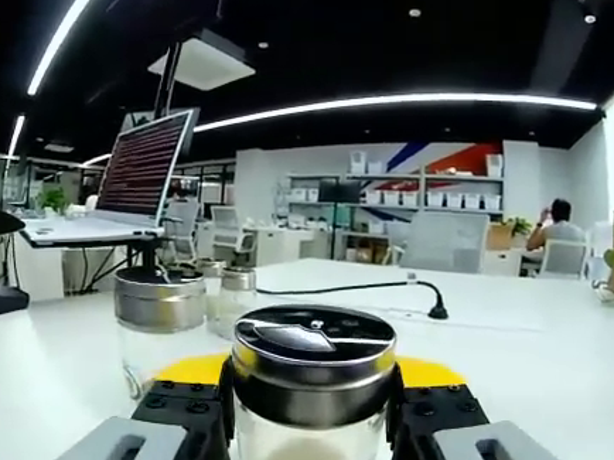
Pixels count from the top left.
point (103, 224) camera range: 20.6 inches
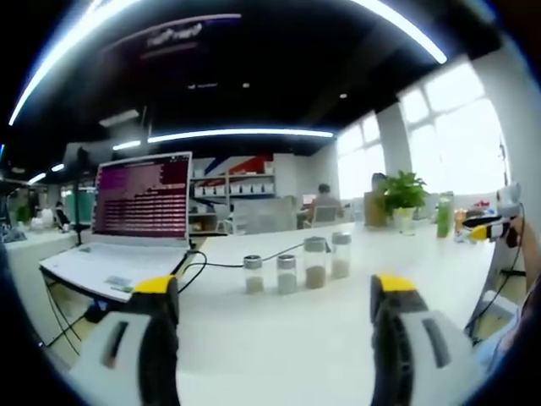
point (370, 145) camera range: 125.6 inches
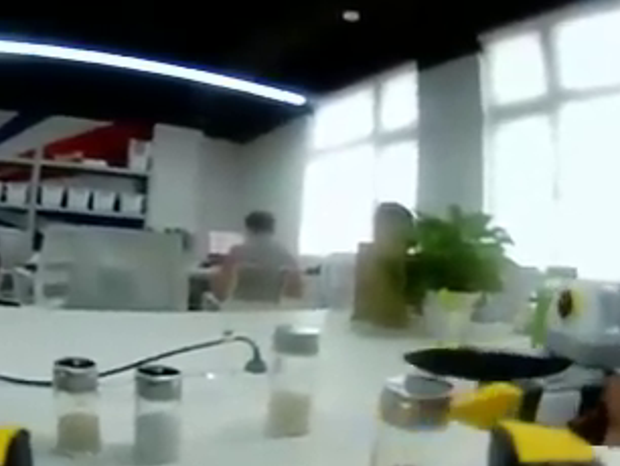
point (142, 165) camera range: 199.5 inches
